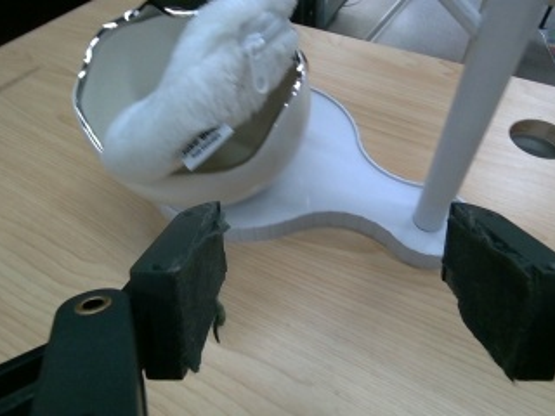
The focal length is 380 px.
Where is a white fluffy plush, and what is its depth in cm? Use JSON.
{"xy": [207, 96], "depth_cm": 15.0}
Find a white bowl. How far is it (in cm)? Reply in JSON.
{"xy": [132, 44], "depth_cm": 23.9}
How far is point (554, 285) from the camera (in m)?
0.065
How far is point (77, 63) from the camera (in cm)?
39.7
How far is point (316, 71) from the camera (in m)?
0.378
